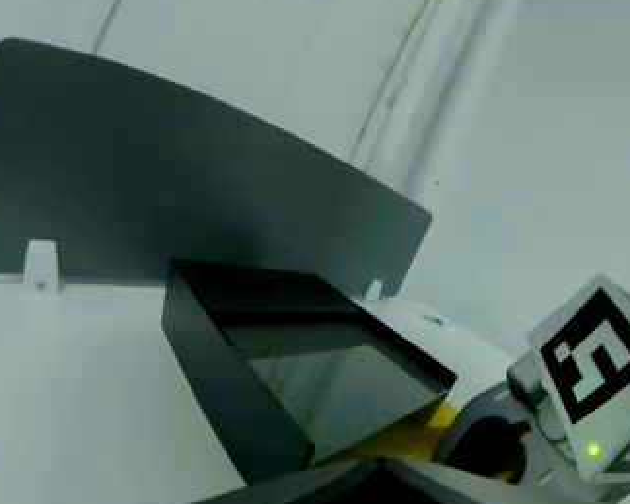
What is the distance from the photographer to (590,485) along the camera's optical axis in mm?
74

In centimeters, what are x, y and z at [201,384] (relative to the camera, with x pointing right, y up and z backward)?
(-9.6, -10.2, -22.1)

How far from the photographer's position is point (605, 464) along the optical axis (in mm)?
62

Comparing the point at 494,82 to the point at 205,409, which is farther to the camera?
the point at 494,82

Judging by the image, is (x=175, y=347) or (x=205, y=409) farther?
(x=175, y=347)

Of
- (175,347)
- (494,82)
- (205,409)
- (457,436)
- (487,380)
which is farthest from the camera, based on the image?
(494,82)

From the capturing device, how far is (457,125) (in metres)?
0.71

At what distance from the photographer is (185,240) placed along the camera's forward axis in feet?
1.29

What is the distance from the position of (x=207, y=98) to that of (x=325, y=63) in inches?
12.15

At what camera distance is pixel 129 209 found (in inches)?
13.30

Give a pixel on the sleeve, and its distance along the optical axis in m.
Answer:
(308,374), 0.214 m

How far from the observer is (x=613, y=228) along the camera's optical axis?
52.9 cm

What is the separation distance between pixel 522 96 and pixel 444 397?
0.96m

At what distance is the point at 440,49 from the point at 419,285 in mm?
659

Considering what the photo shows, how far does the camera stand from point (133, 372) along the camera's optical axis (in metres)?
0.23

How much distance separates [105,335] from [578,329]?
380mm

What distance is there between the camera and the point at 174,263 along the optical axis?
29.5 cm

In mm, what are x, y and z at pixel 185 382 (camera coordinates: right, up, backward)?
(-121, -112, -246)
